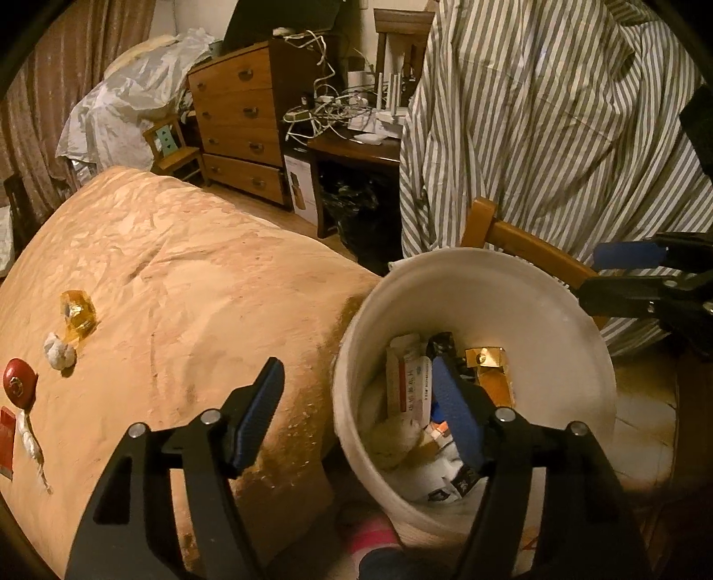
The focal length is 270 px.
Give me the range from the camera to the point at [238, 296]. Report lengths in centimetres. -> 24.8 centimetres
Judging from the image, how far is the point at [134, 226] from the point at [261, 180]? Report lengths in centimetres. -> 96.6 centimetres
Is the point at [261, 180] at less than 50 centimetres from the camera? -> Nope
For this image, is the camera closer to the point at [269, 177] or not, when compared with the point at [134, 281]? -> Nope
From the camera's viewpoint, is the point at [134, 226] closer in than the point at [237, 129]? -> Yep
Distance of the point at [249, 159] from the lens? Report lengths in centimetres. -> 117.0 centimetres
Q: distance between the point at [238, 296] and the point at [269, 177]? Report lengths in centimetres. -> 112.1 centimetres
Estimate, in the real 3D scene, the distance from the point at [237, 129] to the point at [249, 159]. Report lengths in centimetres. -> 17.3 centimetres
